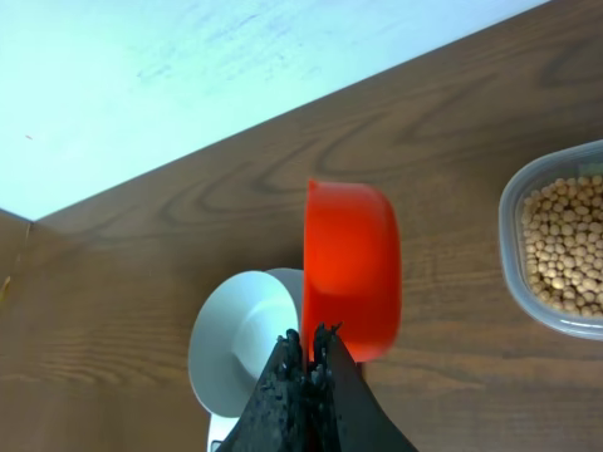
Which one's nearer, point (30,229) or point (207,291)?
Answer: Point (207,291)
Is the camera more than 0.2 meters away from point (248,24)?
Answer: Yes
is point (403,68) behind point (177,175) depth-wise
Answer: No
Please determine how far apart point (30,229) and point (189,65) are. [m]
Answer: Roughly 0.705 meters
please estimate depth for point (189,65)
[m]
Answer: Roughly 0.486 meters
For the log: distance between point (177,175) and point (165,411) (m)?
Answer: Roughly 0.355 meters
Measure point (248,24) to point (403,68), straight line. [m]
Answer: Roughly 0.180 meters
